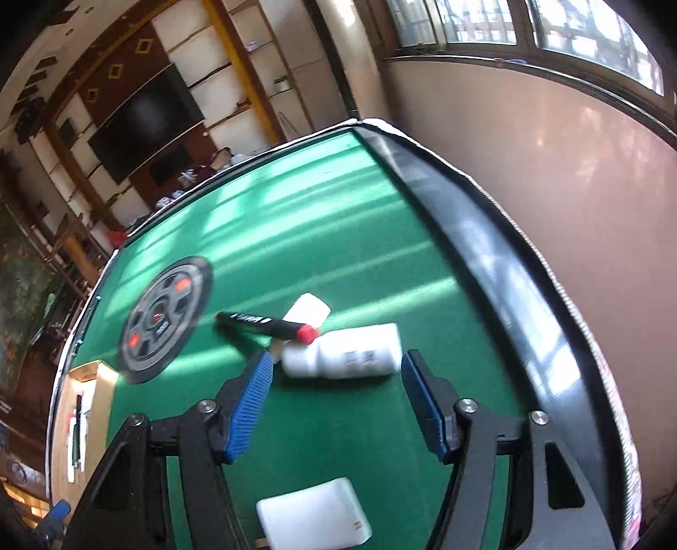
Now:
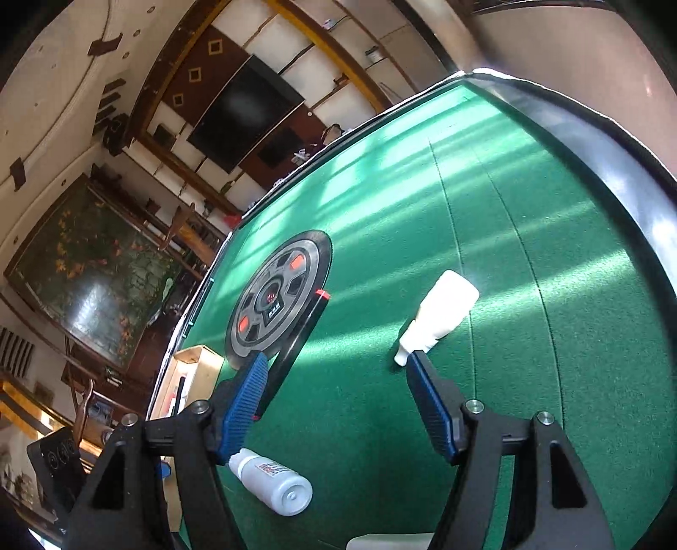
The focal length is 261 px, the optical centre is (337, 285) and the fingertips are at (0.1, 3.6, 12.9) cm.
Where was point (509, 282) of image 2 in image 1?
[354, 302]
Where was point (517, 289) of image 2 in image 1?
[360, 306]
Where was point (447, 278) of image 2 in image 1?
[305, 299]
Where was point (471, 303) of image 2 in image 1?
[324, 318]
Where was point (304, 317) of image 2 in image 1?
[190, 334]
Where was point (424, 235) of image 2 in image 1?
[291, 266]
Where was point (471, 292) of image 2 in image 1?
[325, 309]
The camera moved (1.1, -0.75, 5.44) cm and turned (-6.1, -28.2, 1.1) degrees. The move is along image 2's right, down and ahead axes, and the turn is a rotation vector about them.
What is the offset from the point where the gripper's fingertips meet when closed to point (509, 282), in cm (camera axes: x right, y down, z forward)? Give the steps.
Same point in image 1: (354, 302)
Lens distortion: too large to triangulate
Depth by eye ≈ 14.0 cm
Right of the camera ≈ 11.0 cm
Down from the camera ≈ -0.2 cm
Offset = (right, down, depth) - fingertips = (11.0, -0.2, 14.0) - (0.1, 3.6, 12.9) = (10.9, -3.8, 1.1) cm
Between the fingers? no
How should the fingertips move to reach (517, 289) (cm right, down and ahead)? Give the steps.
Same point in image 1: (360, 306)
Lens distortion: large, but it mostly cancels out here
Without the rotation = (360, 306) rotated by (6.1, 28.2, -1.1) degrees = (508, 277)
Disparity in y = 277 - 289 = -12 px
Pixels from centre = 277 - 285 = -8 px
Depth = (focal length × move down - pixels from centre × move ahead) / disparity = (261 × (-0.75) - (-8) × 5.44) / (-12) = (-195.75 - (-43.52)) / (-12) = -152.23 / (-12) = 12.7 cm
Right of the camera ≈ 10.6 cm
Down from the camera ≈ 0.2 cm
Offset = (right, down, depth) - fingertips = (10.6, 0.2, 12.7) - (0.1, 3.6, 12.9) = (10.5, -3.4, -0.2) cm
Between the fingers? no
